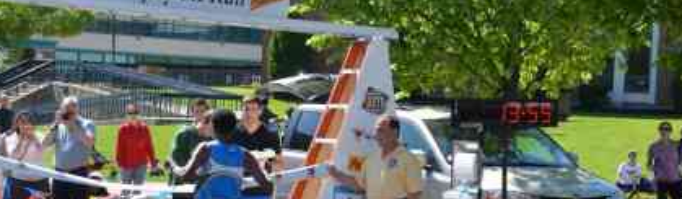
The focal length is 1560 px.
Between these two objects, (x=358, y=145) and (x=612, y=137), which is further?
(x=612, y=137)

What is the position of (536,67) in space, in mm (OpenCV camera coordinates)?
(2577, -419, 20559)

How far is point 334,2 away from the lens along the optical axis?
66.6 feet

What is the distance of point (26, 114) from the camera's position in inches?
686

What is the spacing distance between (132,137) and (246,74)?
49.9m

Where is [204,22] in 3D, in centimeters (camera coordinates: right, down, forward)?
(-112, -63, 1281)

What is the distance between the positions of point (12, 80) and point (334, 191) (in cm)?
3379

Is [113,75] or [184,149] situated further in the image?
[113,75]

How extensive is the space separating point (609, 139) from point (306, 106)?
19.5 meters

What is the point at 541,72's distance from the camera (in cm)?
2115

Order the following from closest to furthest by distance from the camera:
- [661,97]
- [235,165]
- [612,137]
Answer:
[235,165] < [612,137] < [661,97]

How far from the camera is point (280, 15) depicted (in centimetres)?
1333

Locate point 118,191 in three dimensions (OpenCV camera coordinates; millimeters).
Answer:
(-2092, 864, 14738)

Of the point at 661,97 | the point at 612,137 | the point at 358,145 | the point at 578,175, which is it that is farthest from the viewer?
the point at 661,97

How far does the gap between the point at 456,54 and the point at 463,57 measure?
9cm

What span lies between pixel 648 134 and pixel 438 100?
61.4 ft

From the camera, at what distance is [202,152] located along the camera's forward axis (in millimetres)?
11182

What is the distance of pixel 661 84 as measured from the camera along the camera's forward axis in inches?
2016

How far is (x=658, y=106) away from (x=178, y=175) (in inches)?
1596

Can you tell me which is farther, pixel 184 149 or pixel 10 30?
pixel 10 30

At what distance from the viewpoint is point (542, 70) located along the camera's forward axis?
69.3ft

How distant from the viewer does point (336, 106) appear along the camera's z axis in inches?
548

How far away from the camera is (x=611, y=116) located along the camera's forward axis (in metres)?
45.8
